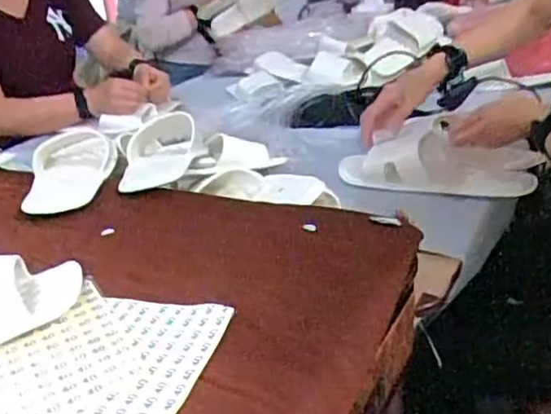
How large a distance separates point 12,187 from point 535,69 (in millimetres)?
1137

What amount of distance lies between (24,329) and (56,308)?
0.034 m

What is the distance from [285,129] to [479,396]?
58.2cm

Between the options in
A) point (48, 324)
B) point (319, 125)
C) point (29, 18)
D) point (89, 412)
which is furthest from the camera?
point (29, 18)

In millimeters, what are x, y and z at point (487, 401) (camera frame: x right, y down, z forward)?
(294, 270, 848)

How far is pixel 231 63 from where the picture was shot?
189.6 centimetres

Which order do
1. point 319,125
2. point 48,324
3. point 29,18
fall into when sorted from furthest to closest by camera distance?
1. point 29,18
2. point 319,125
3. point 48,324

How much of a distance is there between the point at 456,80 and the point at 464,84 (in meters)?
0.019

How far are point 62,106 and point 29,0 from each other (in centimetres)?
30.7

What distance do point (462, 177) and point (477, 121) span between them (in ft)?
0.276

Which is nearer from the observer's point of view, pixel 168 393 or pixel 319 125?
pixel 168 393

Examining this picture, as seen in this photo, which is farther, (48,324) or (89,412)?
(48,324)

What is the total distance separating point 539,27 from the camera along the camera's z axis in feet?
3.335

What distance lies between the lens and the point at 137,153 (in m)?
0.841

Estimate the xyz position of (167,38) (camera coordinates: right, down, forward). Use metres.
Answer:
(-0.355, -0.548, 2.008)

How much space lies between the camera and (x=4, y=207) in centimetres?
68.3

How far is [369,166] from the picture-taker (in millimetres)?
911

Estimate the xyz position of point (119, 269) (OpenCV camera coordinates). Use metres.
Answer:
(-0.141, 0.056, 0.539)

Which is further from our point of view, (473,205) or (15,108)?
(15,108)

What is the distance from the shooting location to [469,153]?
0.874 metres

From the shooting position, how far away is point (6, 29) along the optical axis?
4.985ft

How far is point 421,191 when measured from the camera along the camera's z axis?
87.0 centimetres

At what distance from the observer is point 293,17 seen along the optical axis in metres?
2.159
